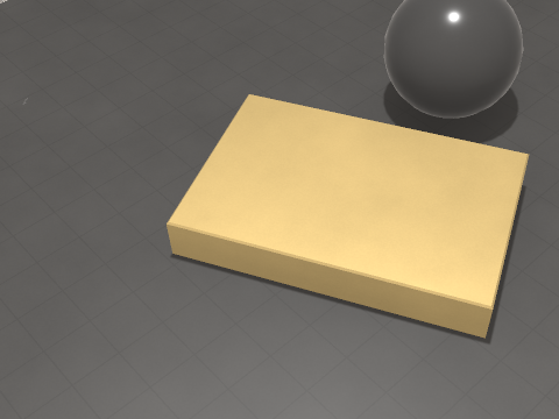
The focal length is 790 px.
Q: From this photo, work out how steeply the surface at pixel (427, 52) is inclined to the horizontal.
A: About 63 deg
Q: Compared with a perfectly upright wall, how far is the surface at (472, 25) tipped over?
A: About 54 deg
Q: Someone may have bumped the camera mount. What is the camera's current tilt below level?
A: About 47 deg
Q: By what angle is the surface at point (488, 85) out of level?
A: About 89 deg
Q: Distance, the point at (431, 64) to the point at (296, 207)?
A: About 9 cm
